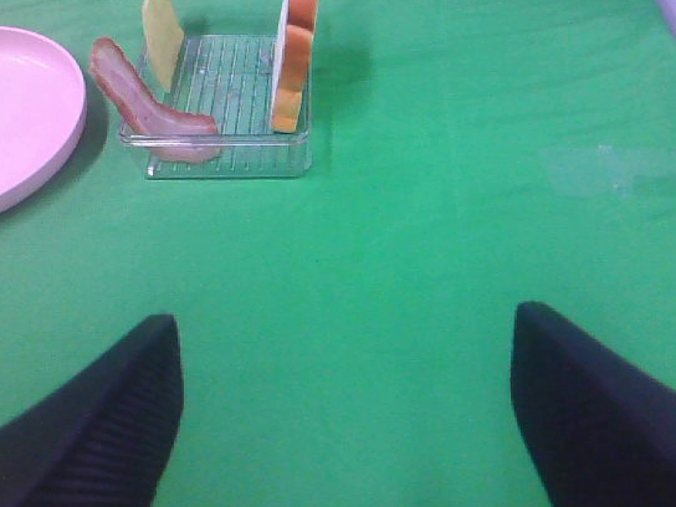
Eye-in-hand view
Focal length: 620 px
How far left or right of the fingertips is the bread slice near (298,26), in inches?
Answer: left 0.8 inches
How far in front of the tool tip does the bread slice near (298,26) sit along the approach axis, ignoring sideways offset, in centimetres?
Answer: 33.3 centimetres
